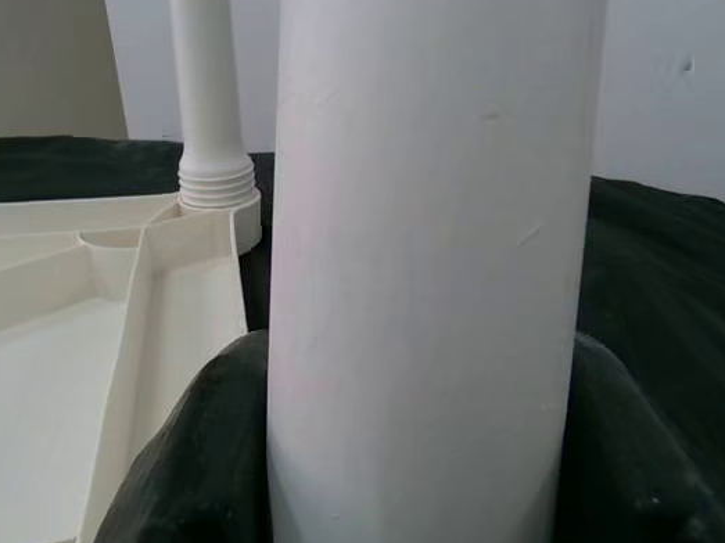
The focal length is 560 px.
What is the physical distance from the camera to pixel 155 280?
0.348m

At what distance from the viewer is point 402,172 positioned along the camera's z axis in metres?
0.058

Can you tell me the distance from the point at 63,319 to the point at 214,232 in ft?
0.355

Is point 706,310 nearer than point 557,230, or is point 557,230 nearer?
point 557,230

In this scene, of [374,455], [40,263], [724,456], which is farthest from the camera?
[40,263]

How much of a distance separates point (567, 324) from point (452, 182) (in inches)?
0.87

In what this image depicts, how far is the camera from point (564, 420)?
68mm

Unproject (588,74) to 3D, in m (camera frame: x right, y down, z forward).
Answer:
(0.025, -0.022, 0.063)

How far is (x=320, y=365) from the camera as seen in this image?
0.199ft

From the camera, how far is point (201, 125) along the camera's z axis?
1.185ft

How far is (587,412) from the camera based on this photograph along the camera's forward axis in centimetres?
6.5

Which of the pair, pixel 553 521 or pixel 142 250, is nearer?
pixel 553 521

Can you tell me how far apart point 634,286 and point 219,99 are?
0.283 metres

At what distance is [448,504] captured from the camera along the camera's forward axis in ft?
0.197

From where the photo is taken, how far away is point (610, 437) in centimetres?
6.1

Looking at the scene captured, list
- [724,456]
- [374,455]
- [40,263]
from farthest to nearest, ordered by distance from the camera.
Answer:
1. [40,263]
2. [724,456]
3. [374,455]

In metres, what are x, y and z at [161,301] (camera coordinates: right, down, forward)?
(-0.118, 0.017, 0.325)

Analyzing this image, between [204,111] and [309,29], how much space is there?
1.051ft

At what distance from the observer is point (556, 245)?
0.062 metres

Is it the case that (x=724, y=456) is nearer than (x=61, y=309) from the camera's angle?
Yes

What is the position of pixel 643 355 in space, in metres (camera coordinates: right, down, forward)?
(0.139, 0.042, 0.283)

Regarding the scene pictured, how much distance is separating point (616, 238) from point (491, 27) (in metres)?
0.390

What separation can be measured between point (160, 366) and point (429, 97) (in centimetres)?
24.3
